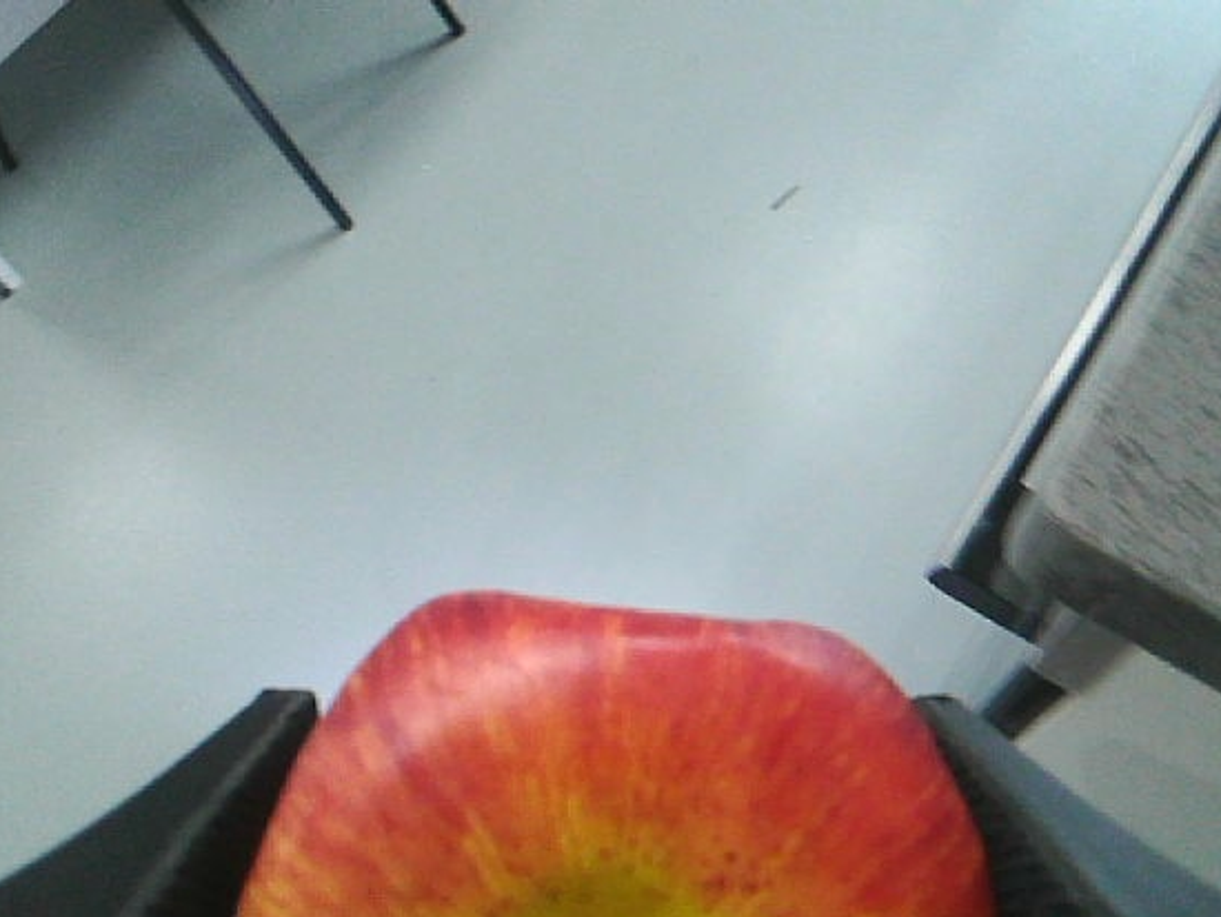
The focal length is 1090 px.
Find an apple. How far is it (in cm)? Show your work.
Location: (576, 833)
Opposite edges: (269, 829), (975, 829)
Size in pixels = 975 - 269 = 706 px
Physical size: about 5.9 cm
Distance = focal length * physical size / size in pixels = 1090 * 5.9 / 706 = 9.1 cm
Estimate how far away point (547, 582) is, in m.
1.181
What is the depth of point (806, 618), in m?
1.137
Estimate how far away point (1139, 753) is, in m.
1.004
